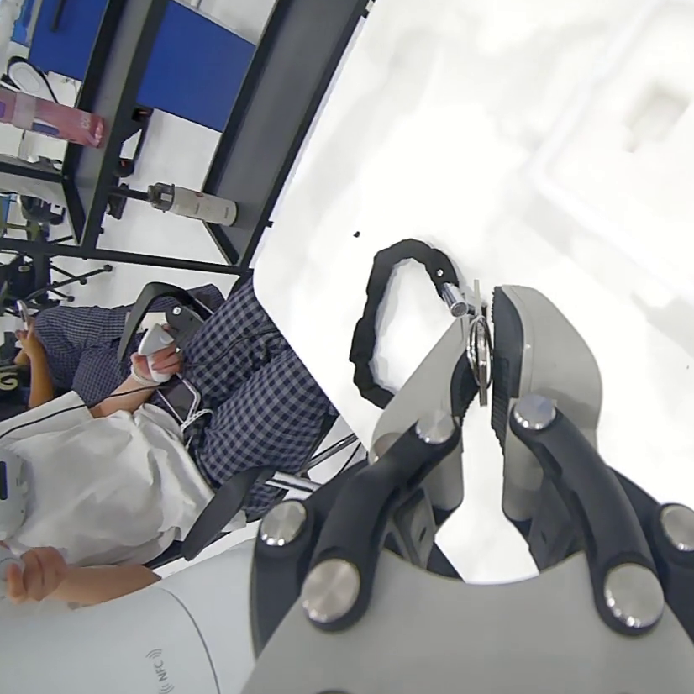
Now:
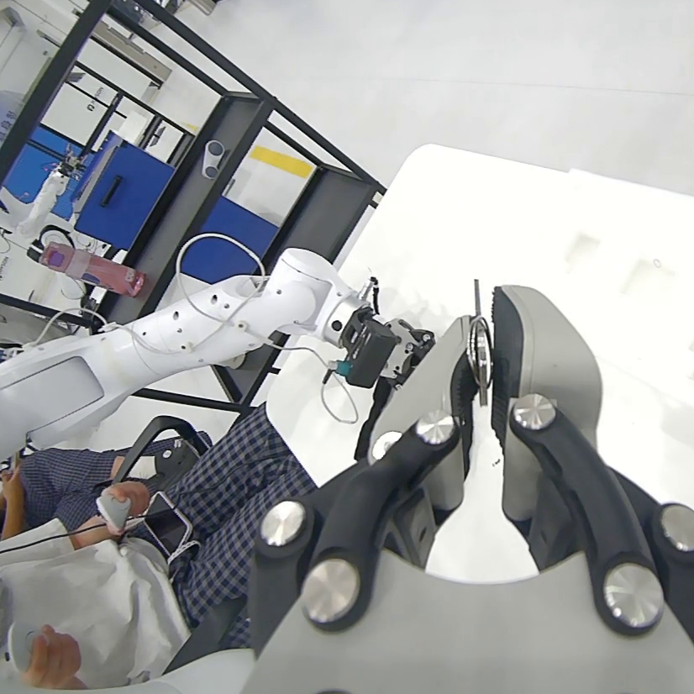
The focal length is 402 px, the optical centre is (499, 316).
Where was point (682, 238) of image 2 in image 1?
out of view
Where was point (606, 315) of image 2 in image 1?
[678, 222]
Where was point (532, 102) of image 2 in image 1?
out of view
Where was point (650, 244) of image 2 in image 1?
out of view
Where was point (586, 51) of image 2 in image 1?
out of view
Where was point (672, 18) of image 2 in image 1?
out of view
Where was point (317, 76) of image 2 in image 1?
out of view
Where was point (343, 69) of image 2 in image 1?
out of view
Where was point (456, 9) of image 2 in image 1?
out of view
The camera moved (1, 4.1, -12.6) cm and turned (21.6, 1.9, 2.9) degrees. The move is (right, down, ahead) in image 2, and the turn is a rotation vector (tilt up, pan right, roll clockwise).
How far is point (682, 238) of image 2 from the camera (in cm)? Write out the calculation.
Match in image 1: out of view, so can't triangulate
Depth by eye ≈ 43.3 cm
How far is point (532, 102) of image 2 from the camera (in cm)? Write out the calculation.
Match in image 1: out of view, so can't triangulate
Depth by eye ≈ 152.3 cm
